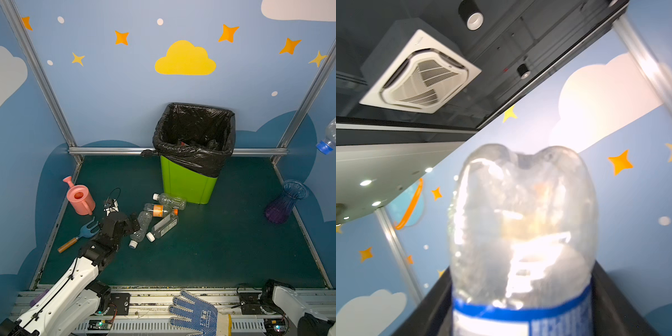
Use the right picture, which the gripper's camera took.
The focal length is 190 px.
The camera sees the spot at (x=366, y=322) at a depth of 78.6 cm.
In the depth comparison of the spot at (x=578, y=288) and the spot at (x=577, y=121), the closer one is the spot at (x=578, y=288).
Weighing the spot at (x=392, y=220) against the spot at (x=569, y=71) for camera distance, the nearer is the spot at (x=569, y=71).
